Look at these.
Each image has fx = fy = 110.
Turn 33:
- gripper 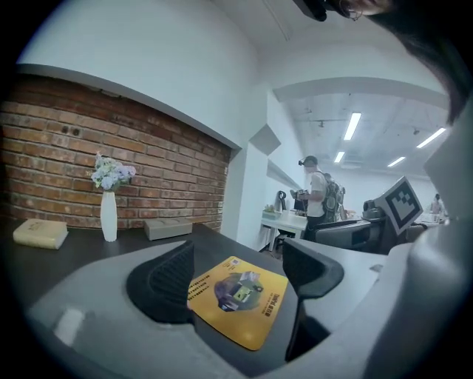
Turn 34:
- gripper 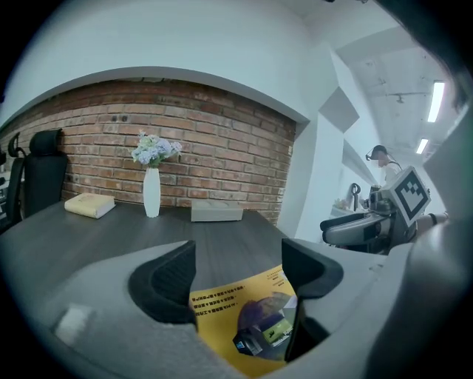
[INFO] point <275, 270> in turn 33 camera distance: 372 millimetres
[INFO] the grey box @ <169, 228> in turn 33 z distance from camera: 498 millimetres
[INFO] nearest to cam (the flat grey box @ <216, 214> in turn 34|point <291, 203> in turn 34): The flat grey box @ <216, 214> in turn 34
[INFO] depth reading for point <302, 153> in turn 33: 3515 millimetres
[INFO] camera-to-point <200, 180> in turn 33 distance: 799 millimetres
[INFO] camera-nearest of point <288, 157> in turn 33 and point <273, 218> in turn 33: Point <273, 218> in turn 33
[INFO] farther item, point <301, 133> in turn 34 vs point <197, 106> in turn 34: Point <301, 133> in turn 34
